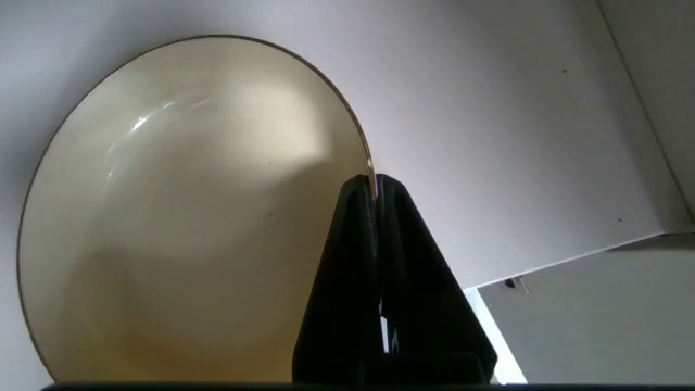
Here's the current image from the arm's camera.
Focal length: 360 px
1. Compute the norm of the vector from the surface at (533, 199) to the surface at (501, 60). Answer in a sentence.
The direct distance between the surface at (533, 199) and the surface at (501, 60) works out to 3.1 inches.
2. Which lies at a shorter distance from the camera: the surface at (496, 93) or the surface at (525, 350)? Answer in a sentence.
Of the surface at (525, 350) and the surface at (496, 93), the one nearer the lens is the surface at (496, 93).
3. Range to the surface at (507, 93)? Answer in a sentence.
From where the picture was taken, the surface at (507, 93) is about 7.7 inches away.
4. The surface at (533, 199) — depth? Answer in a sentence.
From the viewpoint of this photo, the surface at (533, 199) is 7.4 inches away.
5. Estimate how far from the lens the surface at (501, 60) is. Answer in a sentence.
Judging by eye, the surface at (501, 60) is 7.8 inches from the camera.
